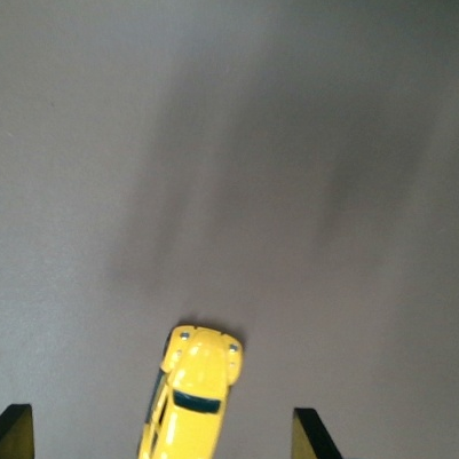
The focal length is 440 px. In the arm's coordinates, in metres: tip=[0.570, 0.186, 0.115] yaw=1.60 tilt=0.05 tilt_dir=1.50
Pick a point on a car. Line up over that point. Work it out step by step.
Car: at (199, 369)
Spot straight below the gripper: (168, 327)
Error right in the image ≈ 0.018 m
Error up in the image ≈ -0.021 m
Image right, in the arm's axes = (cos(yaw), sin(yaw)) = (cos(1.60), sin(1.60)) = (-0.029, 1.000)
Image up, in the arm's axes = (-sin(yaw), cos(yaw)) = (-1.000, -0.029)
Move = error right * image right + error up * image up = 0.018 * (-0.029, 1.000) + (-0.021) * (-1.000, -0.029) = (0.020, 0.019) m
New position = tip + move = (0.570, 0.186) + (0.020, 0.019) = (0.590, 0.205) m
Length of the move = sqrt(0.020^2 + 0.019^2) = 0.028 m
Lined up already (within 0.02 m)? 0.028 >= 0.02, so no
